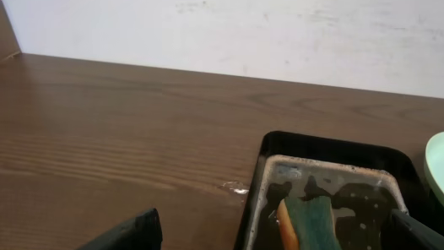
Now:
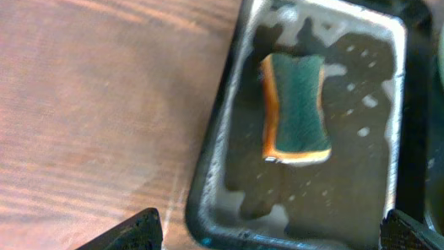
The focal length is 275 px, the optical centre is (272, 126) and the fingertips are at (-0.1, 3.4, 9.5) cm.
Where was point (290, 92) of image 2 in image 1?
[307, 228]
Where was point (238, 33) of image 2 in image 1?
[253, 189]
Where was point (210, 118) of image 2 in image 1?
out of view
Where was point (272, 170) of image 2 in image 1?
out of view
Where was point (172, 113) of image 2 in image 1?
out of view
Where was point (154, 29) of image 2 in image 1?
[183, 194]
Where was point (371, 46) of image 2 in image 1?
[370, 191]
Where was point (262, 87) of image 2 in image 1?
[280, 229]
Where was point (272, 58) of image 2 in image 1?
[285, 201]
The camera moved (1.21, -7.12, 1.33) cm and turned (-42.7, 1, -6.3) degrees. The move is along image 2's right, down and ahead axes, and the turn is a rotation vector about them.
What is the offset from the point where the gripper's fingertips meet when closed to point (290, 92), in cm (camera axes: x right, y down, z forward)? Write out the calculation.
In image 1: (307, 228)
Lens distortion: small
Corrected for the turn = (307, 228) rotated by (42.7, -1, 6.3) degrees = (303, 17)
Shift in y = 17 - 92 = -75 px
Pixels from centre = 17 - 126 = -109 px
Depth = (focal length * move down - pixels from centre * move ahead) / shift = (275 * (-7.12) - (-109) * 1.33) / (-75) = (-1958 - (-144.97)) / (-75) = -1813.03 / (-75) = 24.2 cm
Right of the camera = (x - centre x) * depth / focal length = (290 - 272) * 24.2 / 275 = 1.6 cm
Down from the camera = (y - centre y) * depth / focal length = (92 - 126) * 24.2 / 275 = -3.0 cm
Offset = (right, down, depth) - fingertips = (1.6, -3.0, 24.2) - (-0.1, 3.4, 9.5) = (1.7, -6.4, 14.7) cm
Would closing now pinch that exact spot? no
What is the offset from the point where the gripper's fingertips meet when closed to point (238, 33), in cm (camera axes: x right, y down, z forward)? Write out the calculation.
In image 1: (253, 189)
Lens distortion: small
Corrected for the turn = (253, 189) rotated by (42.7, -1, 6.3) degrees = (250, -34)
Shift in y = -34 - 33 = -67 px
Pixels from centre = -34 - 126 = -160 px
Depth = (focal length * move down - pixels from centre * move ahead) / shift = (275 * (-7.12) - (-160) * 1.33) / (-67) = (-1958 - (-212.8)) / (-67) = -1745.2 / (-67) = 26.0 cm
Right of the camera = (x - centre x) * depth / focal length = (238 - 272) * 26.0 / 275 = -3.2 cm
Down from the camera = (y - centre y) * depth / focal length = (33 - 126) * 26.0 / 275 = -8.8 cm
Offset = (right, down, depth) - fingertips = (-3.2, -8.8, 26.0) - (-0.1, 3.4, 9.5) = (-3.1, -12.2, 16.5) cm
Would closing now pinch that exact spot? no
